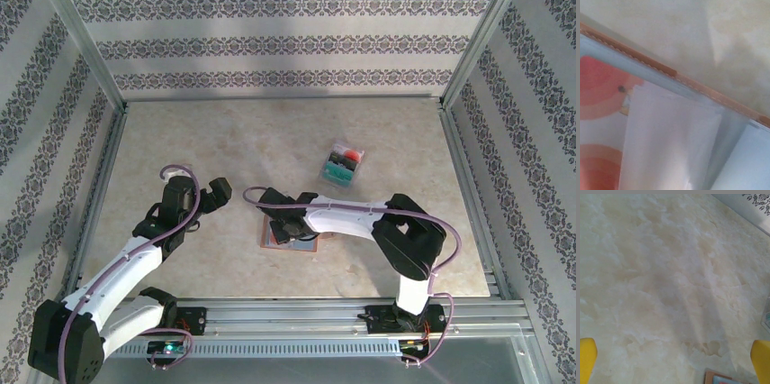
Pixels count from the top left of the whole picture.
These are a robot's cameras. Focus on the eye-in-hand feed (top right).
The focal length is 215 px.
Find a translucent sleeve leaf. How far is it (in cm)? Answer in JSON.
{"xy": [666, 163], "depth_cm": 9.0}
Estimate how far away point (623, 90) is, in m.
0.101
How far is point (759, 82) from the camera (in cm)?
10.0
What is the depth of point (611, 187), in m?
0.103
